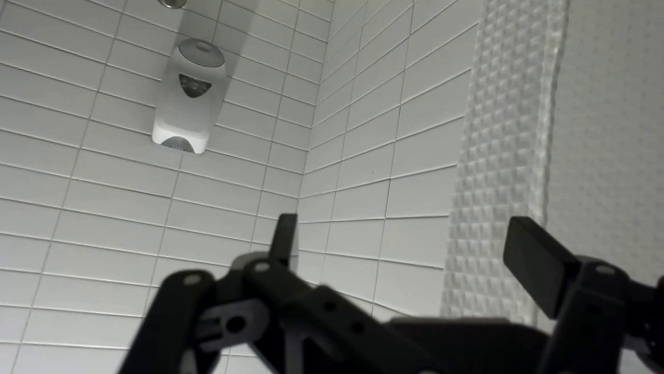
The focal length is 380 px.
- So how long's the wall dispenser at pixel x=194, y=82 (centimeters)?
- approximately 27.9 cm
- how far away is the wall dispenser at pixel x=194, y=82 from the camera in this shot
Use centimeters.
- approximately 91.3 cm
